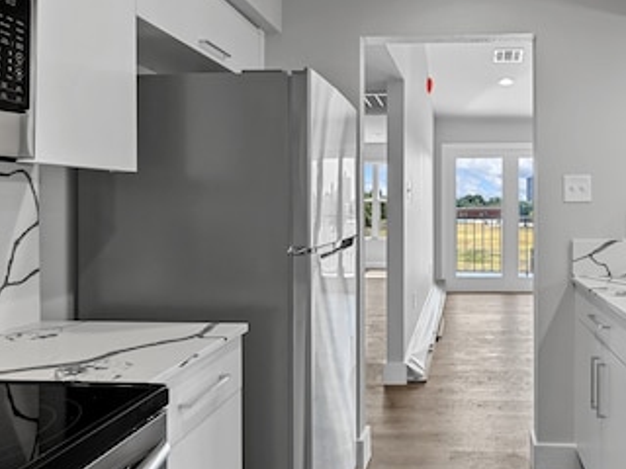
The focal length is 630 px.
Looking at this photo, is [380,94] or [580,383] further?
[380,94]

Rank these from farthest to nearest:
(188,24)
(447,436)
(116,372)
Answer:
(447,436) → (188,24) → (116,372)

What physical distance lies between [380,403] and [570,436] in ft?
4.52

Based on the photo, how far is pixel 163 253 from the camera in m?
2.05

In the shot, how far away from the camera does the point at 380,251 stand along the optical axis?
33.3 ft

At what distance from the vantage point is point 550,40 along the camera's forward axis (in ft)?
8.91

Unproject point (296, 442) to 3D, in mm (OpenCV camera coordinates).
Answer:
(-37, 641, 2045)

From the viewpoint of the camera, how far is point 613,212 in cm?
272

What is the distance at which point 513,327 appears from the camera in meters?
6.00

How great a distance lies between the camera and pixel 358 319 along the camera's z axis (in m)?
2.96

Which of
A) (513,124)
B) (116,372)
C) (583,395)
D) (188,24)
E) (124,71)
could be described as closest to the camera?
(116,372)

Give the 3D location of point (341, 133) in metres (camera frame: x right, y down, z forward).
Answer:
(0.12, -0.39, 2.40)

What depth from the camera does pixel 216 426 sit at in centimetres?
172

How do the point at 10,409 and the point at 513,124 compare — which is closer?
the point at 10,409

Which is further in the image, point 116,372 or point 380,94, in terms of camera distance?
point 380,94

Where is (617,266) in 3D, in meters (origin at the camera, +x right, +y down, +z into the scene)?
(1.39, 0.15, 2.70)

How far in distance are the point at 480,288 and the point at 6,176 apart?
7.33 metres

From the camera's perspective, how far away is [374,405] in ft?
12.9

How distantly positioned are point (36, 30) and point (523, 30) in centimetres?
212

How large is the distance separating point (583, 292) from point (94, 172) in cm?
194

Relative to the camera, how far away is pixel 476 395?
3.98 m

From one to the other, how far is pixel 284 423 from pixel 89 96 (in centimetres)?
110

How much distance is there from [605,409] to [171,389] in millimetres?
1606
